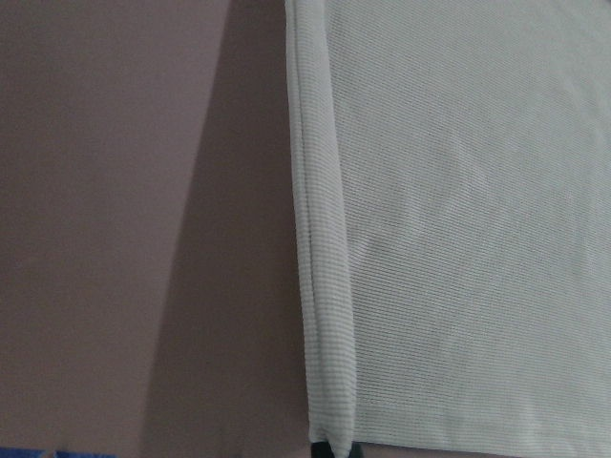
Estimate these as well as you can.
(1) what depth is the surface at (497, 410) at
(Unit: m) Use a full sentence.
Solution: The distance between the lens and the surface at (497, 410) is 0.260 m.
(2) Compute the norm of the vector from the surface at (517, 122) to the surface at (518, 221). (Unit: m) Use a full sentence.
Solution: The direct distance between the surface at (517, 122) and the surface at (518, 221) works out to 0.068 m.
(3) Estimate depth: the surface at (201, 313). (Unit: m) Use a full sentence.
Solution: From the viewpoint of this photo, the surface at (201, 313) is 0.206 m away.
